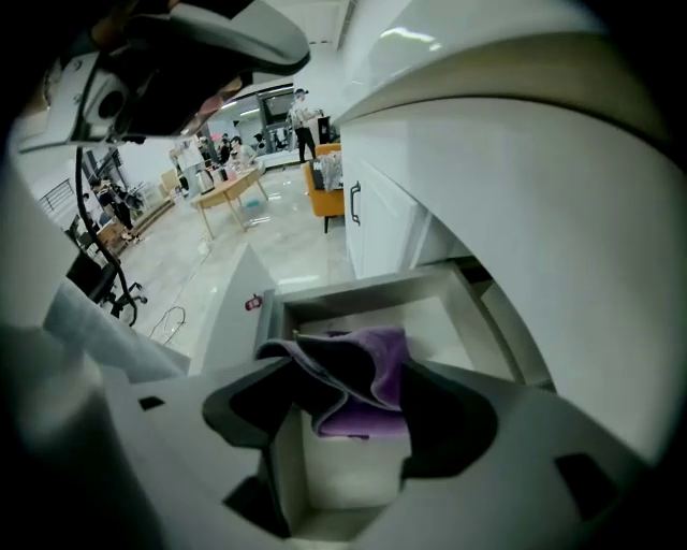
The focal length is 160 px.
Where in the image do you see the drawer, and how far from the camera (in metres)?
[354, 289], 0.177 metres
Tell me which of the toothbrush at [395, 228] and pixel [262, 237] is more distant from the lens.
no toothbrush in view
